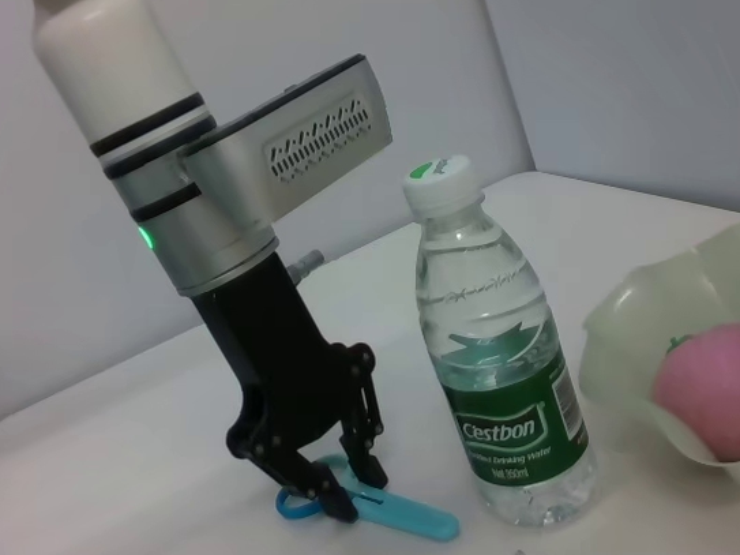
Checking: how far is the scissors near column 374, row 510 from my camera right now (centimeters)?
~44.0 cm

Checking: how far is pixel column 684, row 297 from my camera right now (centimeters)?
~46.6 cm

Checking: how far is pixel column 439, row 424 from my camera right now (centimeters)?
~50.5 cm

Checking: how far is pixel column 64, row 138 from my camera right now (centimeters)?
~74.1 cm

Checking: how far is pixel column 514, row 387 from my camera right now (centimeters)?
~36.3 cm

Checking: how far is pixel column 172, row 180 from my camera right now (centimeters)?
~35.6 cm

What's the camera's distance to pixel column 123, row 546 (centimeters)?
~50.7 cm

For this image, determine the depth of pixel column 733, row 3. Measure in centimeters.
~55.3 cm

